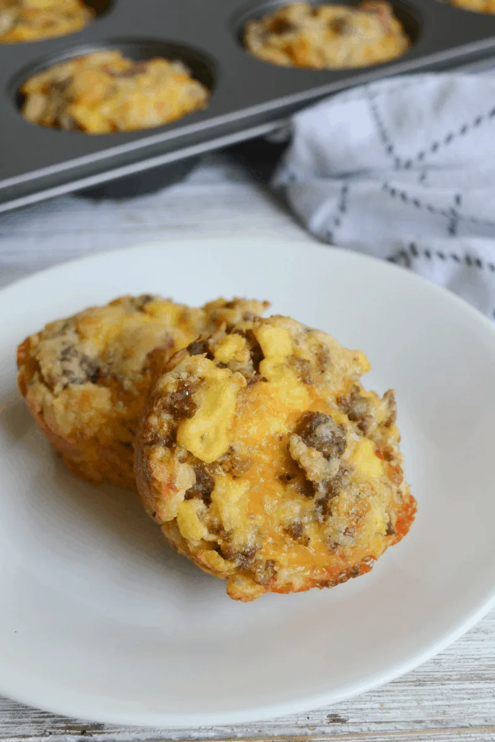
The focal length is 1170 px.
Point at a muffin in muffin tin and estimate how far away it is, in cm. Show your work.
Pixel: (112, 94)
Edge pixels: (23, 96), (207, 89)
Size in the image = sqrt((207 - 23)^2 + (96 - 89)^2) = 184 px
Real size ≈ 6.9 cm
Distance = focal length * real size / size in the image = 1170 * 6.9 / 184 = 43.9 cm
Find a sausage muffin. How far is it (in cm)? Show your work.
Pixel: (271, 459)
Edge pixels: (180, 352), (367, 570)
Size in the image = sqrt((367 - 180)^2 + (570 - 352)^2) = 287 px
Real size ≈ 6.6 cm
Distance = focal length * real size / size in the image = 1170 * 6.6 / 287 = 26.9 cm
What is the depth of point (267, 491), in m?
0.269
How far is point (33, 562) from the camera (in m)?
0.288
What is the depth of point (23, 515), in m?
0.298
